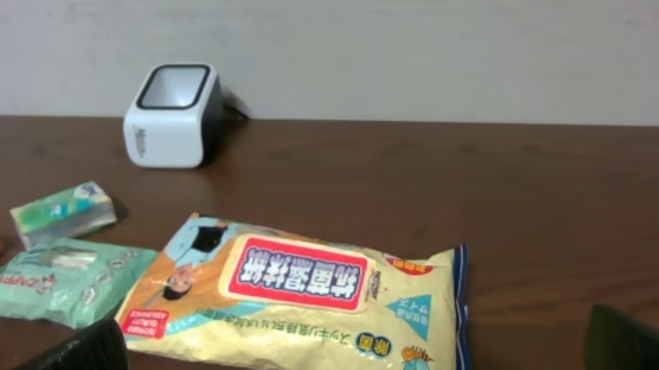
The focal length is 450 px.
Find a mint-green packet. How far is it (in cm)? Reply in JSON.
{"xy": [67, 280], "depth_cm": 30.5}
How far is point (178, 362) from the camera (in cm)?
28.4
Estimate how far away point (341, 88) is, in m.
0.58
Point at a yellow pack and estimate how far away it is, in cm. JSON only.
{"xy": [256, 296], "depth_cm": 27.1}
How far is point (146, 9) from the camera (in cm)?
54.9
